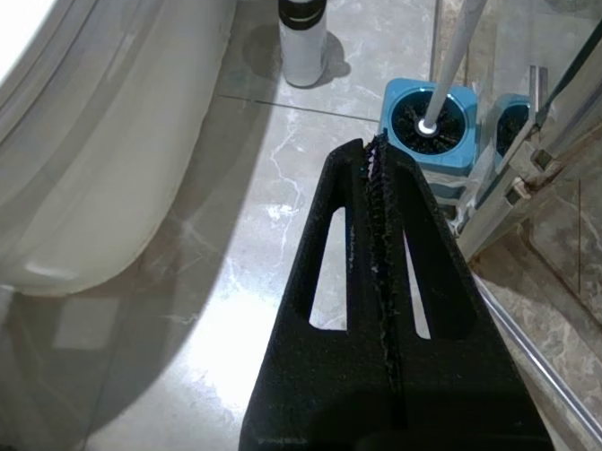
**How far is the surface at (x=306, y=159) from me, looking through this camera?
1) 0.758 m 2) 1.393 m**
1

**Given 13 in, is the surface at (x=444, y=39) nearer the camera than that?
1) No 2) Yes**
1

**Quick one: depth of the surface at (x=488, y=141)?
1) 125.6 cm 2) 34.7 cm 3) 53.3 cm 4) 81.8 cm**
3

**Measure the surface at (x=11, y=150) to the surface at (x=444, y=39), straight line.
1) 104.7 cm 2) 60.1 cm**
2

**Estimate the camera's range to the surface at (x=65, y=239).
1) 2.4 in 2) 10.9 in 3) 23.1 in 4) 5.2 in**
3

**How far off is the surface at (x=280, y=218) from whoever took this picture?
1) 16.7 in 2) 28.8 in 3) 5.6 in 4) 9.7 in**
2

